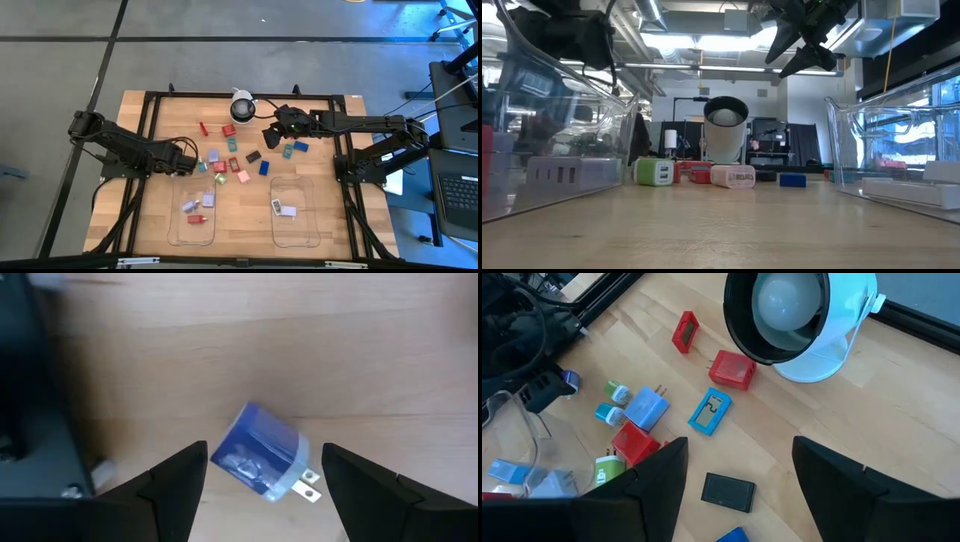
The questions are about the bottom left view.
camera range to the small blue plug at column 259, row 451	4 in
